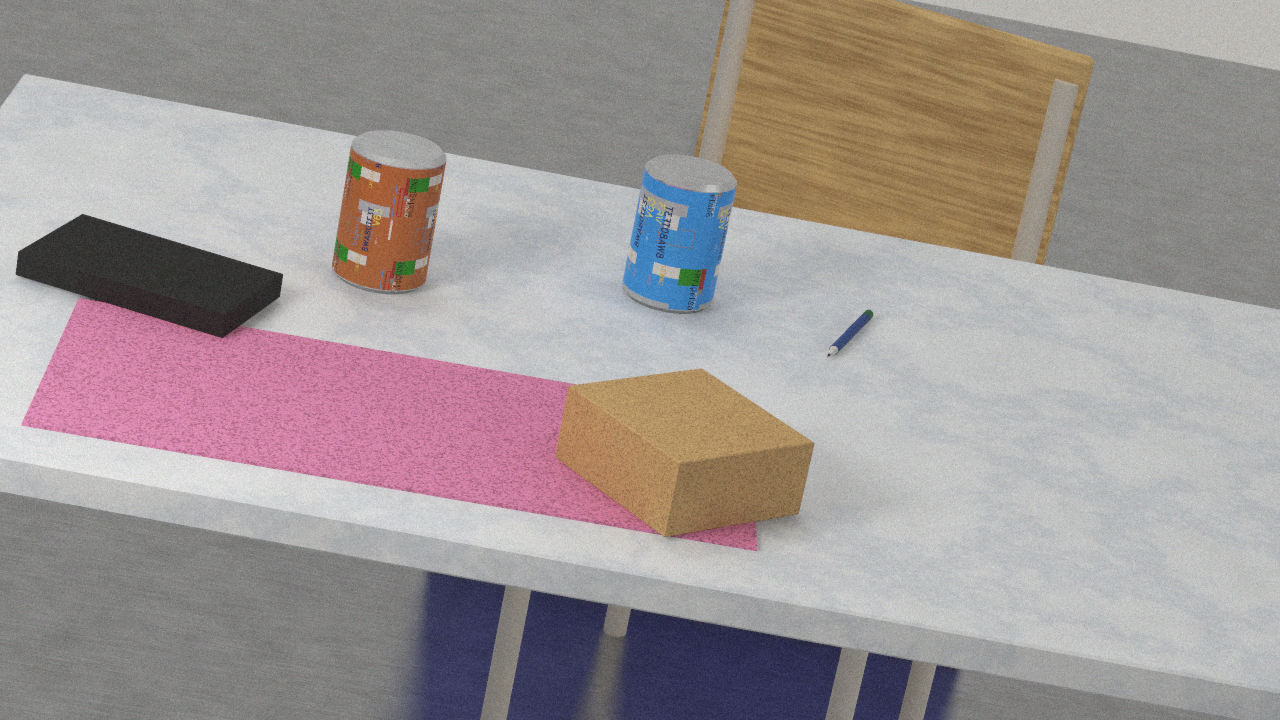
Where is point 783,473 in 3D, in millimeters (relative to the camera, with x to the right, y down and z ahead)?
(99, 78, 2260)

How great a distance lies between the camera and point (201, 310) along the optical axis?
7.824 ft

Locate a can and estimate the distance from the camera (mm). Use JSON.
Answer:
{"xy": [388, 212], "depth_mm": 2500}

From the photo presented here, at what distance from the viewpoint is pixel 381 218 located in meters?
2.502

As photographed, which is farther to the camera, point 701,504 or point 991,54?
point 991,54

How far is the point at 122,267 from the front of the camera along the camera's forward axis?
2423 mm

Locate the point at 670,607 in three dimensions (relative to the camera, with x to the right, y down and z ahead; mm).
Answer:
(20, 164, 2170)

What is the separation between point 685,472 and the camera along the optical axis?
7.216 ft

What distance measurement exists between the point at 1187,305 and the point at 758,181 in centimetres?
96.9

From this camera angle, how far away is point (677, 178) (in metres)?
2.568

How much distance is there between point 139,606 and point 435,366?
150.2cm

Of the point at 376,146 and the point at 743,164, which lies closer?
the point at 376,146

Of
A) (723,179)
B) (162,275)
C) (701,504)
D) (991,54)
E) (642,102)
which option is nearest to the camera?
(701,504)

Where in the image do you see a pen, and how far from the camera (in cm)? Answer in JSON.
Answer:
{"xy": [850, 332], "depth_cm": 261.8}

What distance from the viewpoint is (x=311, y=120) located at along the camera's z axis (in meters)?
5.515

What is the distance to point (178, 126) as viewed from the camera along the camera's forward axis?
110.05 inches

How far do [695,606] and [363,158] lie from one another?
1.692 feet

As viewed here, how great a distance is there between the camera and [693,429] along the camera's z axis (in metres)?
2.249

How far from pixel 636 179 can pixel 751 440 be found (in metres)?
3.314
